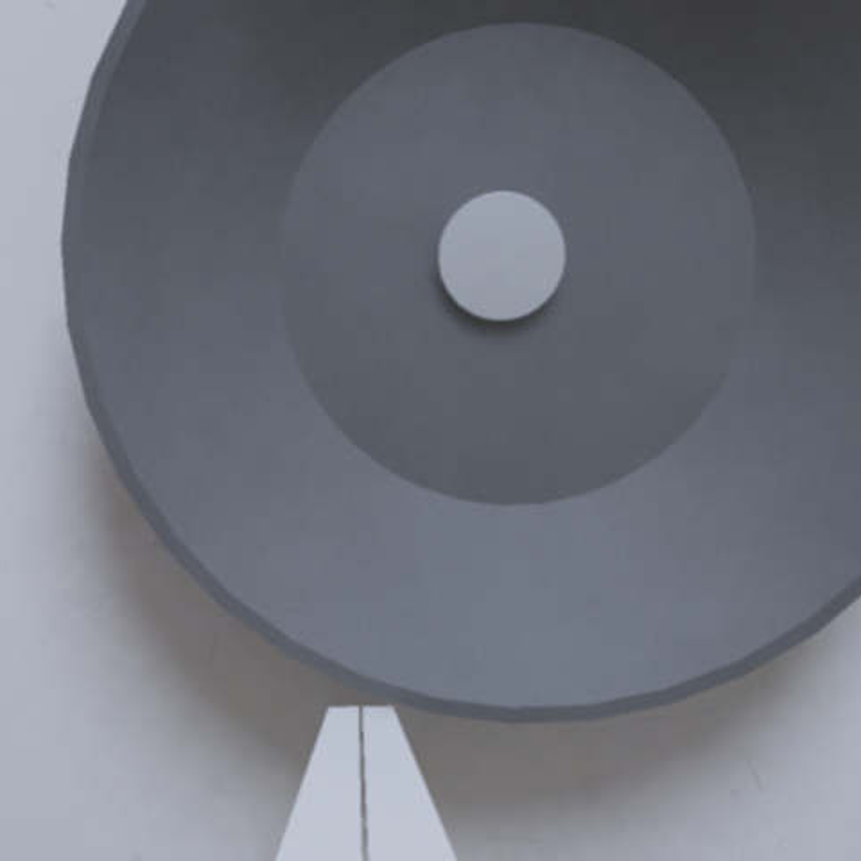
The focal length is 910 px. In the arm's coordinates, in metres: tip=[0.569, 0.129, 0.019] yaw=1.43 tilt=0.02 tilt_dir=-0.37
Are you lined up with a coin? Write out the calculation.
Coin: pixel (501, 255)
Going straight down, the gripper lands at: (360, 703)
Gap right in the image ~ 0.029 m
Gap up in the image ~ 0.089 m
Image right, in the arm's axes = (cos(yaw), sin(yaw)) = (cos(1.43), sin(1.43)) = (0.140, 0.990)
Image up, in the arm's axes = (-sin(yaw), cos(yaw)) = (-0.990, 0.140)
Move = gap right * image right + gap up * image up = 0.029 * (0.140, 0.990) + 0.089 * (-0.990, 0.140) = (-0.084, 0.041) m
Goal = tip + move = (0.569, 0.129) + (-0.084, 0.041) = (0.485, 0.170) m
Distance to move = sqrt((-0.084)**2 + 0.041**2) = 0.093 m
Lined up (within 0.02 m)? 0.093 >= 0.02, so no
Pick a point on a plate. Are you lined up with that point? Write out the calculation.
Plate: pixel (544, 440)
Going straight down, the gripper lands at: (360, 703)
Gap right in the image ~ 0.037 m
Gap up in the image ~ 0.054 m
Image right, in the arm's axes = (cos(yaw), sin(yaw)) = (cos(1.43), sin(1.43)) = (0.140, 0.990)
Image up, in the arm's axes = (-sin(yaw), cos(yaw)) = (-0.990, 0.140)
Move = gap right * image right + gap up * image up = 0.037 * (0.140, 0.990) + 0.054 * (-0.990, 0.140) = (-0.048, 0.044) m
Goal = tip + move = (0.569, 0.129) + (-0.048, 0.044) = (0.521, 0.173) m
Distance to move = sqrt((-0.048)**2 + 0.044**2) = 0.065 m
Lined up (within 0.02 m)? 0.065 >= 0.02, so no
